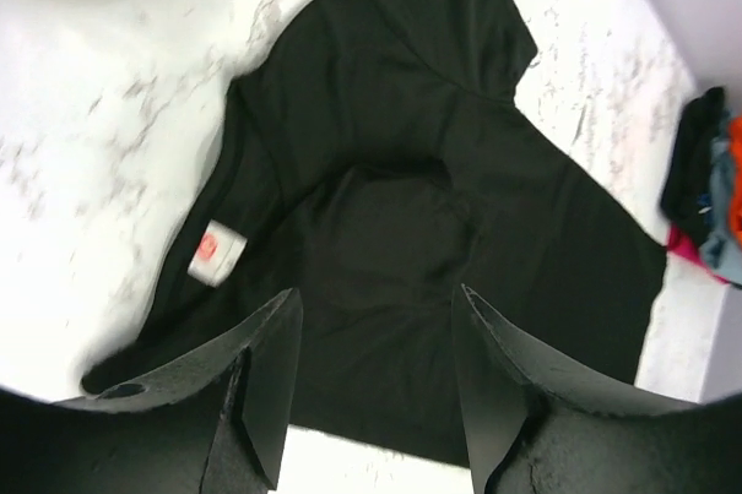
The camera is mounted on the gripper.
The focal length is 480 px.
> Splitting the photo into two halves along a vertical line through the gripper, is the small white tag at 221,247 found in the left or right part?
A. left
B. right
A
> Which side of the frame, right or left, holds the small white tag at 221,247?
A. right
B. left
B
